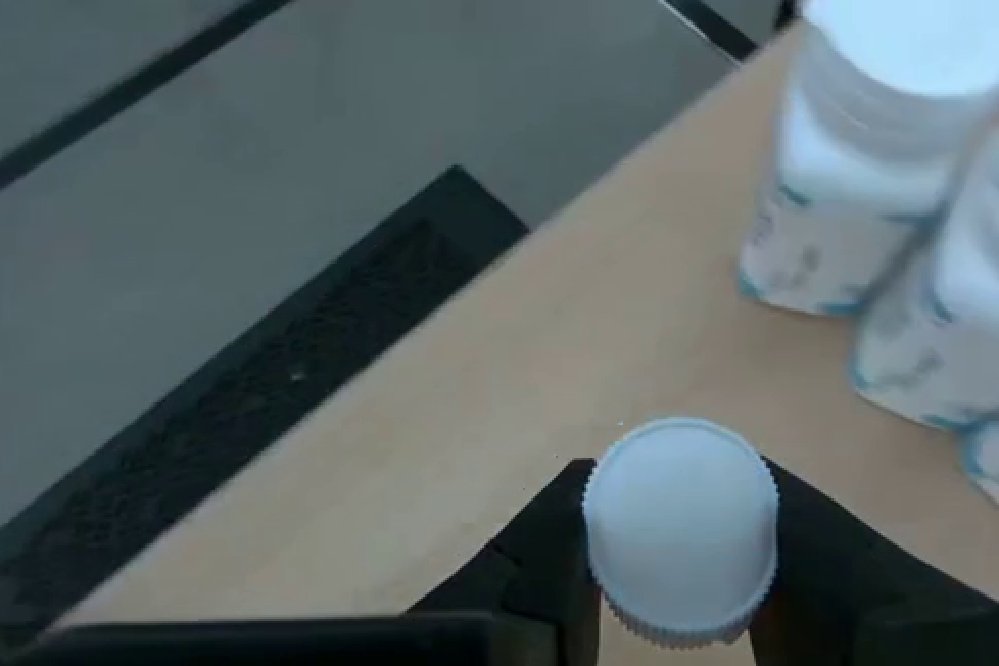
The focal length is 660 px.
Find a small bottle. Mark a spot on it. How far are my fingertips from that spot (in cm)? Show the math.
Where the fingertips would meet: at (658, 491), depth ≈ 11.0 cm
Small bottle: at (910, 64), depth ≈ 12.1 cm
Ahead = object depth - fingertip depth = 12.1 - 11.0 = 1.1 cm
Right of the fingertips ≈ 4.8 cm
Down from the fingertips ≈ -7.6 cm
Straight-line distance = √(ahead² + right² + down²) = √(1.1² + 4.8² + (-7.6)²) = 9.1 cm
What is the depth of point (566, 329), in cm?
19.1
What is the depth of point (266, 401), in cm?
63.4
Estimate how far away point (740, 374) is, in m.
0.186
